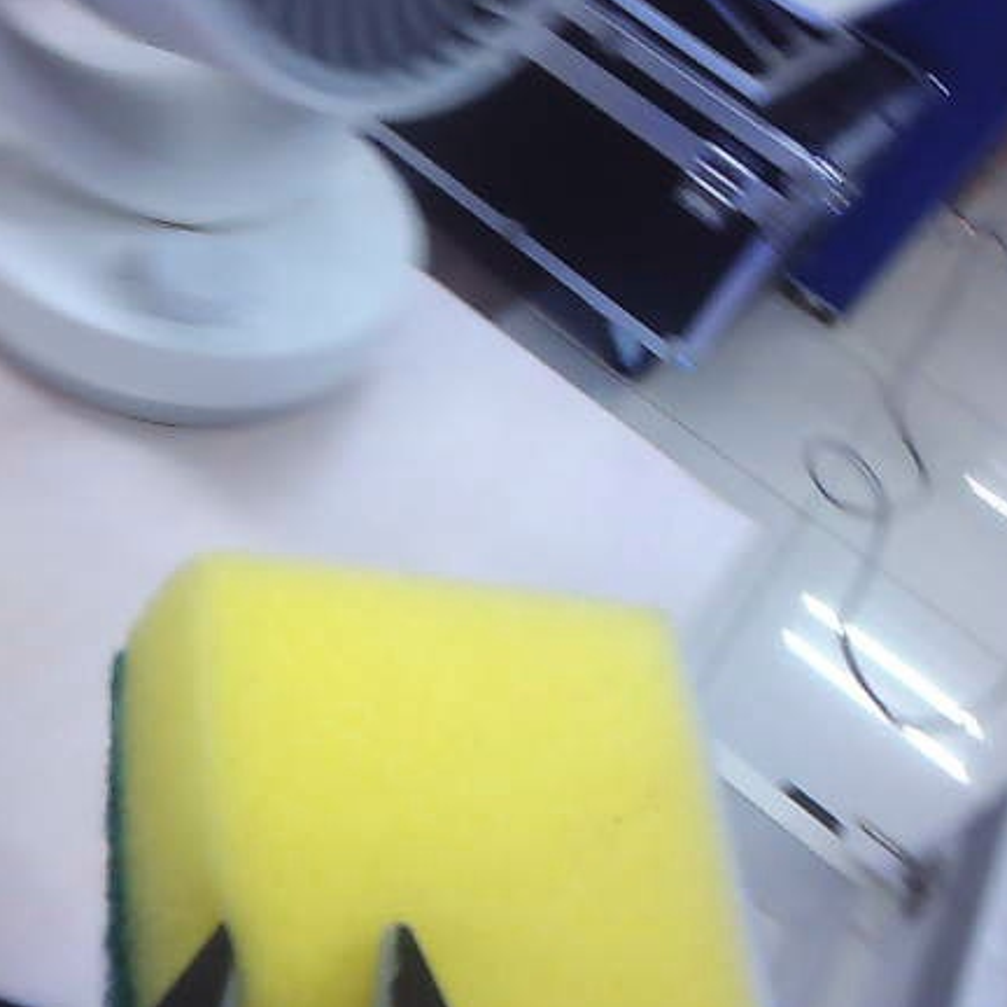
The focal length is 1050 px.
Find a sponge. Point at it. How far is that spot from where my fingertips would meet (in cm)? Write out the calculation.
Where the fingertips would meet: pixel (315, 942), depth ≈ 9.5 cm
Sponge: pixel (423, 821), depth ≈ 10.8 cm
Ahead = object depth - fingertip depth = 10.8 - 9.5 = 1.3 cm
Right of the fingertips ≈ 1.0 cm
Down from the fingertips ≈ -0.7 cm
Straight-line distance = sqrt(ahead^2 + right^2 + down^2) = sqrt(1.3^2 + 1.0^2 + (-0.7)^2) = 1.8 cm
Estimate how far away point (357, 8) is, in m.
0.322
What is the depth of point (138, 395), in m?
0.413
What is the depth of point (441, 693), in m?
0.116
